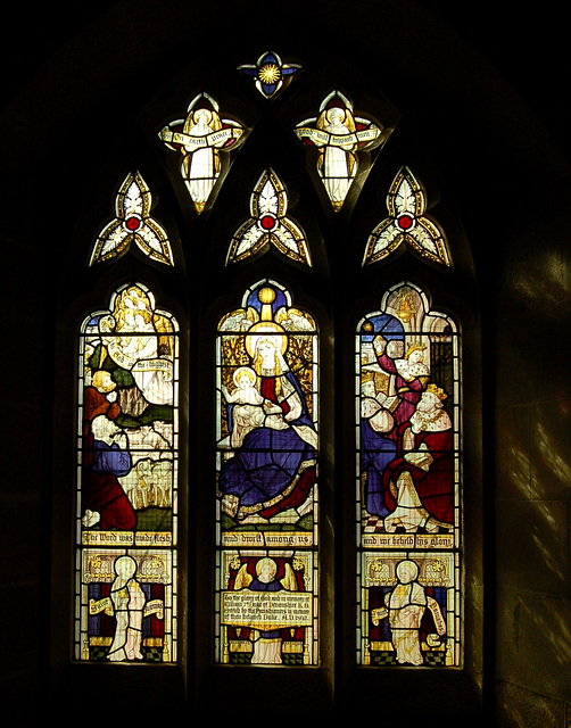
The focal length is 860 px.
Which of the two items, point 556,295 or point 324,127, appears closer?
point 556,295

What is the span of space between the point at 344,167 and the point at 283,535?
6.24 ft

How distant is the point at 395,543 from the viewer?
4.24 m

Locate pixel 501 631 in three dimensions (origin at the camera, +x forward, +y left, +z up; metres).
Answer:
(4.02, -1.01, -1.25)

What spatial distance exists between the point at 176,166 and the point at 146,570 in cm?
206

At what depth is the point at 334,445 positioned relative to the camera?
4180mm

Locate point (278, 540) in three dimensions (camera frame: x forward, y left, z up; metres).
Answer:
(4.27, 0.04, -0.88)

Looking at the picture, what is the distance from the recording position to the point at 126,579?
429 centimetres

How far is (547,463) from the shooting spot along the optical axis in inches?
150

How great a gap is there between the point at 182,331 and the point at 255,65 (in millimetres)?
1433

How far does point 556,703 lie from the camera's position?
3.67m

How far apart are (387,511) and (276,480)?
57 centimetres

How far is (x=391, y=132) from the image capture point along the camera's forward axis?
4.34 m

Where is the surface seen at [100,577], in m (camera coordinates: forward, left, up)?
(4.30, 0.93, -1.07)

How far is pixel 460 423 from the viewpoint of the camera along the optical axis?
430cm

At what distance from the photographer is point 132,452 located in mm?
4355

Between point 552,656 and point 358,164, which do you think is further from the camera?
point 358,164

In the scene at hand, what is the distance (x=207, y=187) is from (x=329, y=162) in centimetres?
64

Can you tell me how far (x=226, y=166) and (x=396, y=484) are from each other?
1.83 m

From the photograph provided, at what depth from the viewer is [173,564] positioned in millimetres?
4277
